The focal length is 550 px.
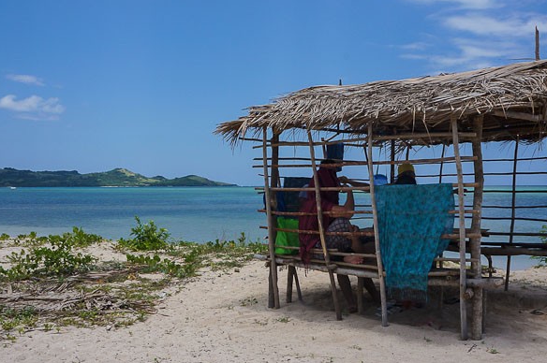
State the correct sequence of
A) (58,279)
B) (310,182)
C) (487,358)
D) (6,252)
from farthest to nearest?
(6,252) > (58,279) > (310,182) > (487,358)

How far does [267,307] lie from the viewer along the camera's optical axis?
275 inches

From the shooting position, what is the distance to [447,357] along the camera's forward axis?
194 inches

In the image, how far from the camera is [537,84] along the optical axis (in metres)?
5.17

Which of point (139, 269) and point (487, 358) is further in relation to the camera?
point (139, 269)

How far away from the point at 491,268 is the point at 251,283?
11.5 feet

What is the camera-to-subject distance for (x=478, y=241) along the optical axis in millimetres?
5402

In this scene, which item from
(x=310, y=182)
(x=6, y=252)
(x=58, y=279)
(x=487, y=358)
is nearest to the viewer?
(x=487, y=358)

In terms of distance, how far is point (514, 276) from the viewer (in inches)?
350

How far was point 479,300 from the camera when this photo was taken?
5.40m

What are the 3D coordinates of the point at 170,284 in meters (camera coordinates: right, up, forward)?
(-1.57, -1.58, 8.38)

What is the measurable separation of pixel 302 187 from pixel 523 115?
99.6 inches

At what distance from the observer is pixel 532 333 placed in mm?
5730

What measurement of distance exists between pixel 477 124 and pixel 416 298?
2.00 m

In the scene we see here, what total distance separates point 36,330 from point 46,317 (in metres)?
0.53

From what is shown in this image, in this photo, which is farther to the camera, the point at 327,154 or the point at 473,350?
the point at 327,154

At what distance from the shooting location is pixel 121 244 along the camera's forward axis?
11.7m

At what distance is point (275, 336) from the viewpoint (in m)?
5.71

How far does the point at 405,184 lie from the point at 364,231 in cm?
69

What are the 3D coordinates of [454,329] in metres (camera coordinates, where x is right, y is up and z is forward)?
(1.91, -1.57, 5.86)

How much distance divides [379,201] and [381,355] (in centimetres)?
158

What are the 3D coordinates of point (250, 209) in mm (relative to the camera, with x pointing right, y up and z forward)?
(-1841, -2211, 43909)

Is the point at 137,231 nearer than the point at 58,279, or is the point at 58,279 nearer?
the point at 58,279
